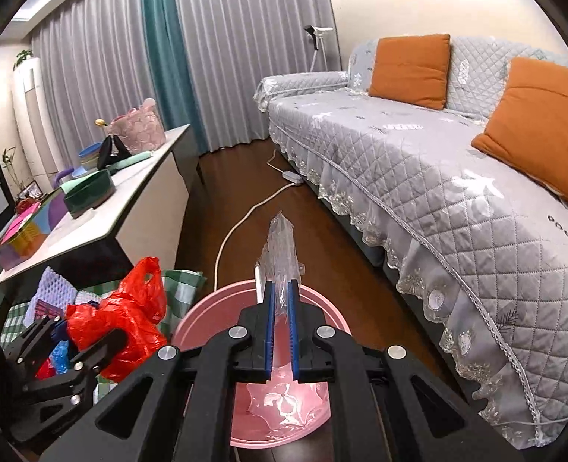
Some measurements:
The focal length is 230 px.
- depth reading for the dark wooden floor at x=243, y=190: 125.4cm
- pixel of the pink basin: x=214, y=317
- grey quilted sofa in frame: YES
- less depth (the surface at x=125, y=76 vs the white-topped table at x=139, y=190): the white-topped table at x=139, y=190
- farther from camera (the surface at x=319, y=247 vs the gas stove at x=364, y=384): gas stove not visible
